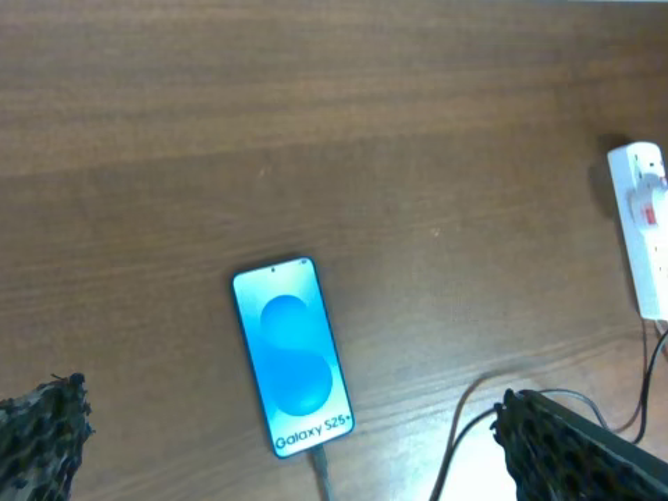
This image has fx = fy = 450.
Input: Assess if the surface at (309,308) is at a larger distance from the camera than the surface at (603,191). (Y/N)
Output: N
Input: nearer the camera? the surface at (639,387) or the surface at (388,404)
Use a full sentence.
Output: The nearer to the camera, of the surface at (639,387) and the surface at (388,404), is the surface at (388,404).
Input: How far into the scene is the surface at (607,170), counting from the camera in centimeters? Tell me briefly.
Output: The camera is separated from the surface at (607,170) by 56.7cm.
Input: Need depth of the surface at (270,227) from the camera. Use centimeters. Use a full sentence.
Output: The surface at (270,227) has a depth from the camera of 39.6cm.
